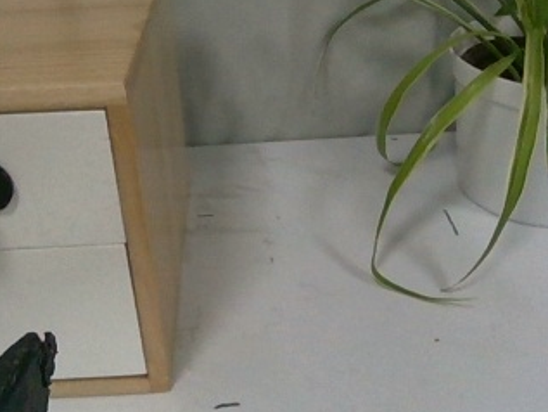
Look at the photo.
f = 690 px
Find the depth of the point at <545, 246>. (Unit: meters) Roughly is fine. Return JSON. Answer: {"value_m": 0.57}
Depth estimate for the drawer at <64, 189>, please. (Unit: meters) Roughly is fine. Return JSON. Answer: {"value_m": 0.35}
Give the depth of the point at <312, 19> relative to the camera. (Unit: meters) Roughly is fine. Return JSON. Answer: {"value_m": 0.65}
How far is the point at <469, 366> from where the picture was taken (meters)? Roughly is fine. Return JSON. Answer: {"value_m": 0.46}
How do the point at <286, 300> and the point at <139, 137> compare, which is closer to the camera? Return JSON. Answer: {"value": "point at <139, 137>"}
